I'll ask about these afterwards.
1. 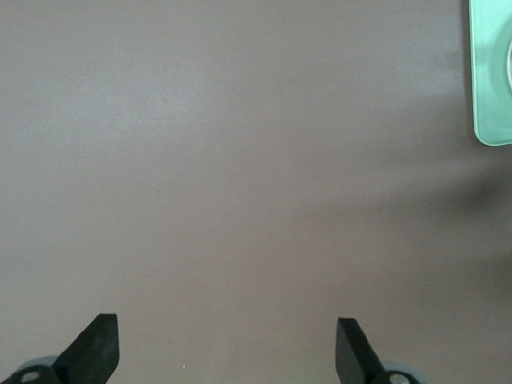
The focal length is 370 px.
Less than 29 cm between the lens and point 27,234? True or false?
false

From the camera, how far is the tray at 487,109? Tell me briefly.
Roughly 60.5 cm.

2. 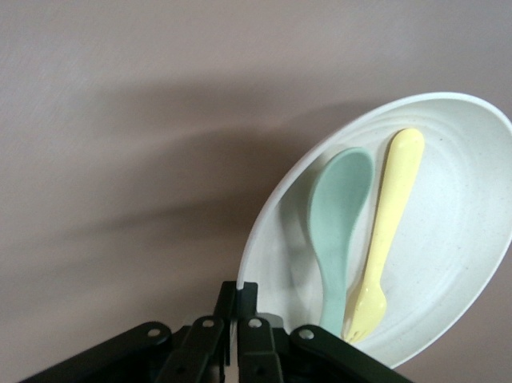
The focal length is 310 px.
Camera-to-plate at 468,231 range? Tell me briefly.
Maybe 20.7 cm.

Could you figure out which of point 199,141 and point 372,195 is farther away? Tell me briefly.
Point 199,141, by depth.

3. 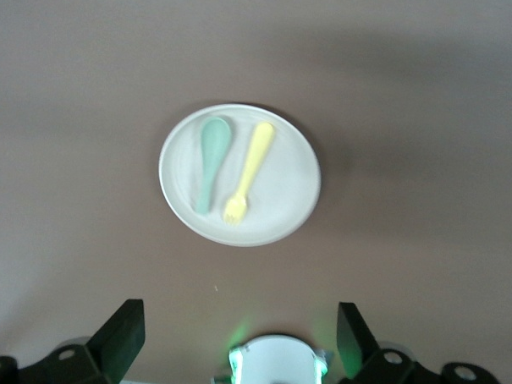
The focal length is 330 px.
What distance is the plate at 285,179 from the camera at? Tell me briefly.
Roughly 42.7 cm.

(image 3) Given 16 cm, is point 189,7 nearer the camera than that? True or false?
false

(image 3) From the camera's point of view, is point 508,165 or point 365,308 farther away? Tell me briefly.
I'd go with point 365,308.

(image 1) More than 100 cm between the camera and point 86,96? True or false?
false

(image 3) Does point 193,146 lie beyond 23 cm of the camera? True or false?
true

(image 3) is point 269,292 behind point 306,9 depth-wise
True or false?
true

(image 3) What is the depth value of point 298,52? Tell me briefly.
Close to 34.8 cm.

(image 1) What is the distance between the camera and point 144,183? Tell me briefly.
Point 144,183 sits about 64.6 cm away.

